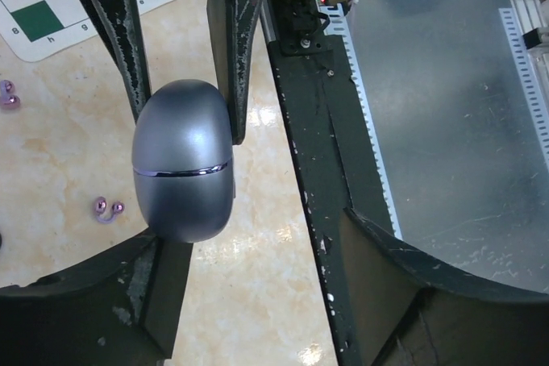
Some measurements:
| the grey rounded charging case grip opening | 2.6 centimeters. |
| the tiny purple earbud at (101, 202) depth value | 35.2 centimeters. |
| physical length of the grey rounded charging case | 4.6 centimeters. |
